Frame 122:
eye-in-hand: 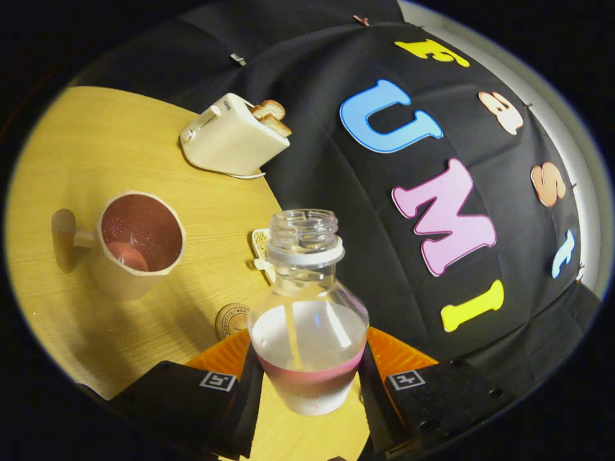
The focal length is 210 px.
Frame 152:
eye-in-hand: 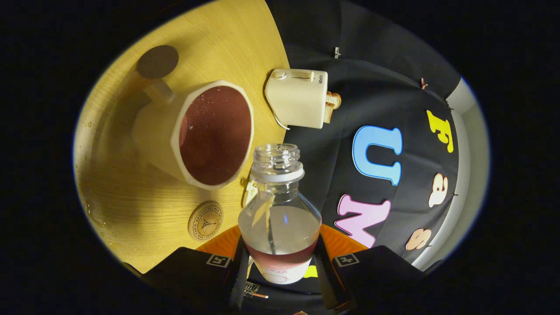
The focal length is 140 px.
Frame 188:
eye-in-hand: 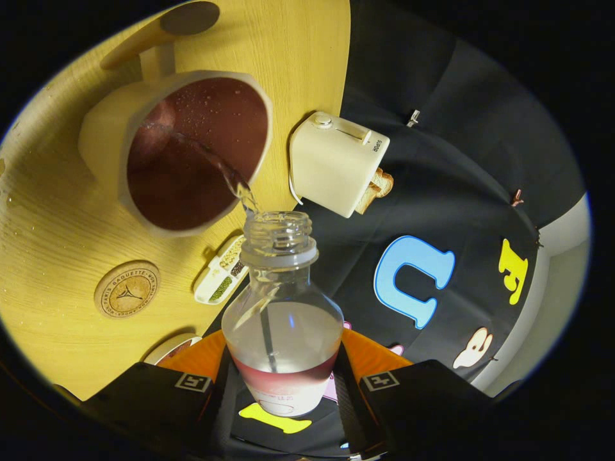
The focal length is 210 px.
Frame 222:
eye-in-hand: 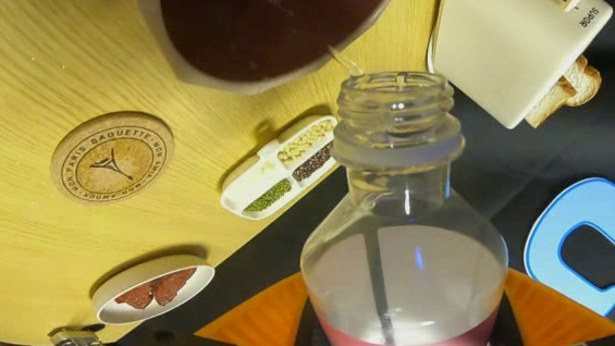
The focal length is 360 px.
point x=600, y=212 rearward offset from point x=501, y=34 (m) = 0.230
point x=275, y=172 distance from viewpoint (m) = 0.373
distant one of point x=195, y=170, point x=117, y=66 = point x=195, y=170
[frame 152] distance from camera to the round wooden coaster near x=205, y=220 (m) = 0.203
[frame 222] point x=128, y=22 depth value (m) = 0.157
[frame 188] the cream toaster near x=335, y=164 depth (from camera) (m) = 0.322
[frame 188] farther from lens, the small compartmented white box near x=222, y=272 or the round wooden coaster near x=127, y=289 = small compartmented white box
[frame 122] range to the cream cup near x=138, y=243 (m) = 0.164
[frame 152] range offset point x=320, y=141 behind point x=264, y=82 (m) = 0.318
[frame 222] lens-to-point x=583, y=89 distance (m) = 0.317
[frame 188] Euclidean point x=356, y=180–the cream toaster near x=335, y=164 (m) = 0.045
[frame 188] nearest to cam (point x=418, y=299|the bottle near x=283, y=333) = bottle near x=283, y=333
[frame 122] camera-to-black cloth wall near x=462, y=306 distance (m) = 0.565
